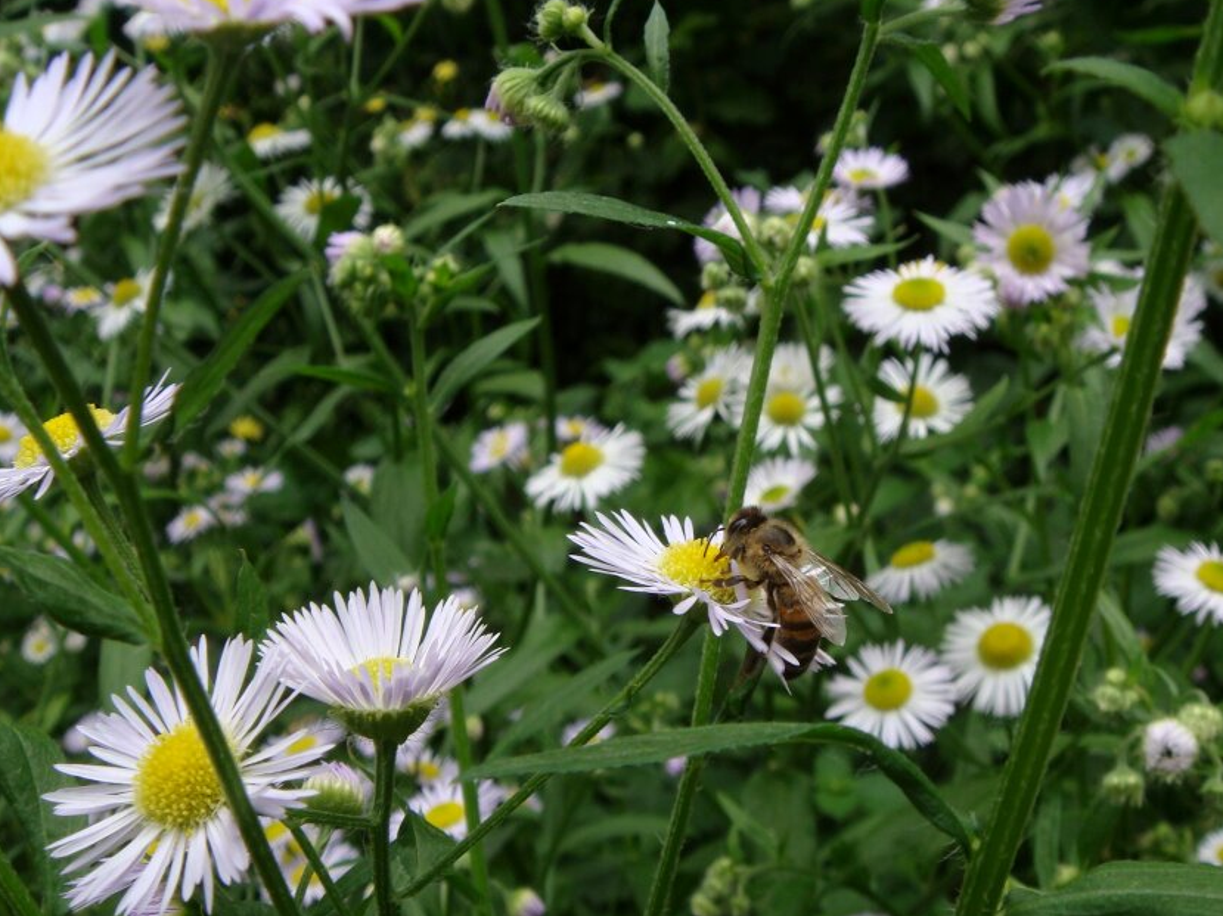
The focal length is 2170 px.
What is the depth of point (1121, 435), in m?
0.16
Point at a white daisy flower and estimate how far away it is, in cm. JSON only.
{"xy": [176, 788], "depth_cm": 16.7}
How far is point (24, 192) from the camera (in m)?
0.14
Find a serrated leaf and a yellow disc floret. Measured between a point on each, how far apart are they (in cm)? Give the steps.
Serrated leaf: at (630, 217), depth ≈ 18.1 cm
Yellow disc floret: at (177, 782), depth ≈ 16.7 cm
Difference across the image ≈ 5.7 cm
Depth difference = 18.1 - 16.7 = 1.4 cm
Total distance = sqrt(difference across the image^2 + depth difference^2) = sqrt(5.7^2 + 1.4^2) = 5.9 cm
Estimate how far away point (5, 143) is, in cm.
14.5
